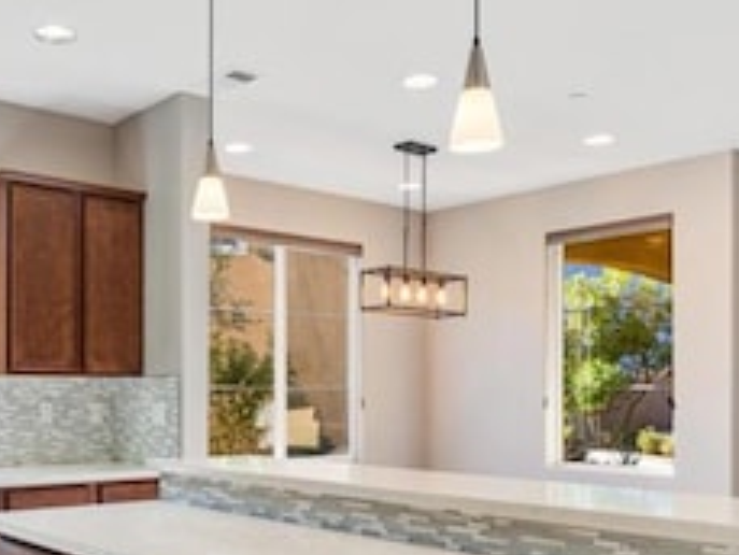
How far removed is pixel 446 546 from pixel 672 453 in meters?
4.31

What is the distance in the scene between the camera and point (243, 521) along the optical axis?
2696 mm

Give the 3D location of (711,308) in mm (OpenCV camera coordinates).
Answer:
(1953, 230, 5944)

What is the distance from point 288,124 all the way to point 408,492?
3332 millimetres

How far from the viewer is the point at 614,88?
16.1 feet

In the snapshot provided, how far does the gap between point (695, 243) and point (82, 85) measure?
376 cm

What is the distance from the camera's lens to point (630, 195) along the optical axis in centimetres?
652

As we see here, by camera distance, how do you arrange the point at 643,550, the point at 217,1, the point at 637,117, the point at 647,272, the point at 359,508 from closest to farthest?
the point at 643,550 < the point at 359,508 < the point at 217,1 < the point at 637,117 < the point at 647,272

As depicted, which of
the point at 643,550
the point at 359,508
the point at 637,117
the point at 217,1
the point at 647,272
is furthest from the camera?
the point at 647,272

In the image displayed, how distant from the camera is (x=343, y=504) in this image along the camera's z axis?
253 centimetres

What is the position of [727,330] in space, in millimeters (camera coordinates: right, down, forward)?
(2015, 357, 5845)

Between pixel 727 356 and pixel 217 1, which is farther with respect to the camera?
pixel 727 356

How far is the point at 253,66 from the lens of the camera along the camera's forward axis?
14.4 feet

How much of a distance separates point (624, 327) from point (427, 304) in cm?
211

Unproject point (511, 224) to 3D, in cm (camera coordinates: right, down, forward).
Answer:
(97, -34, 714)

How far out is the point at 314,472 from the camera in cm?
268

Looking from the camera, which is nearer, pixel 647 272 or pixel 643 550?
pixel 643 550

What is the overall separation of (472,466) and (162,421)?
3.22 metres

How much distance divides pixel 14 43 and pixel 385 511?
2.69 metres

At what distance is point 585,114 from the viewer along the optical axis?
5289 millimetres

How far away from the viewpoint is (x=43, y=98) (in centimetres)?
461

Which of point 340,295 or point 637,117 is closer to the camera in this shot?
point 637,117

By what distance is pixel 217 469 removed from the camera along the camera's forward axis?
113 inches
